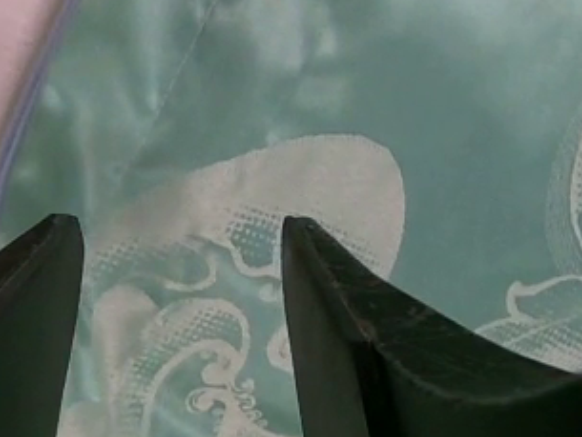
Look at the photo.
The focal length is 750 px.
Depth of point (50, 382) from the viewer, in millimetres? Estimated at 122 millimetres.
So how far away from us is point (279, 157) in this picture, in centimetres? 20 centimetres from the camera.
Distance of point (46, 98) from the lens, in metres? Close to 0.17 metres.
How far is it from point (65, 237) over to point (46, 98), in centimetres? Looks like 5 centimetres.
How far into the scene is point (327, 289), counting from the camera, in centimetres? 10 centimetres, roughly.
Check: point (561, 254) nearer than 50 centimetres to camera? Yes
